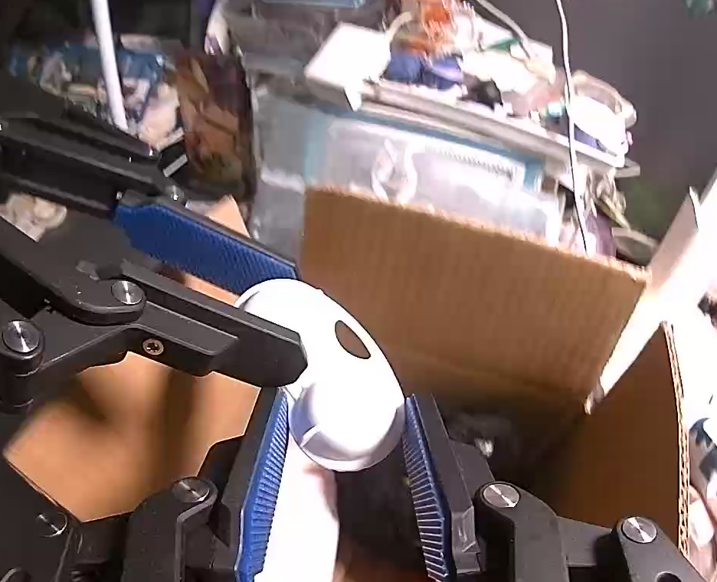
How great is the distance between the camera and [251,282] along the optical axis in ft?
0.474

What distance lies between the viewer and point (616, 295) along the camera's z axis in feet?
0.575

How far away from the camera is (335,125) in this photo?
34.5cm

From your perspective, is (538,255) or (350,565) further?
(350,565)

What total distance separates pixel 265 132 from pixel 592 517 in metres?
0.393

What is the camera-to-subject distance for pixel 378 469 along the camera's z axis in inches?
9.10

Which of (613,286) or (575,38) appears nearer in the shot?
(613,286)

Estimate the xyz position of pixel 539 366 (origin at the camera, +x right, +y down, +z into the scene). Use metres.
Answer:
(0.082, 0.034, 0.202)

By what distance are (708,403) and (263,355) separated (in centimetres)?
39.2

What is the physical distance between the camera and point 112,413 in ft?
0.435

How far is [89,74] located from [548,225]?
0.455 m

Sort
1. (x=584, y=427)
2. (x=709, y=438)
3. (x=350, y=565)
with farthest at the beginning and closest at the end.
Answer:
(x=709, y=438) → (x=350, y=565) → (x=584, y=427)

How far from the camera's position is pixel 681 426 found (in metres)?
0.117

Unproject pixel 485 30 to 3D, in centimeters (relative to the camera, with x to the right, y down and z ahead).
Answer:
(12.6, -25.2, 39.6)

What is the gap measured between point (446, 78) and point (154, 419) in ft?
1.017

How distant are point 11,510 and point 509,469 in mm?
315

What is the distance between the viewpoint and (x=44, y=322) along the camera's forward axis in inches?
2.92

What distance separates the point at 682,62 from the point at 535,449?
406mm

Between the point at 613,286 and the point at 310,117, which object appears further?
the point at 310,117

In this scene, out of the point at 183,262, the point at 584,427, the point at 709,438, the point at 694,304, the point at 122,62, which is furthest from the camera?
the point at 122,62

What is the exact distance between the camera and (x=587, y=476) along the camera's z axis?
169 millimetres

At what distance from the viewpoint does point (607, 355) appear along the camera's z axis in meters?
0.189

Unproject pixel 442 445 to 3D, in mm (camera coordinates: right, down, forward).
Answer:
(18, 33, 97)
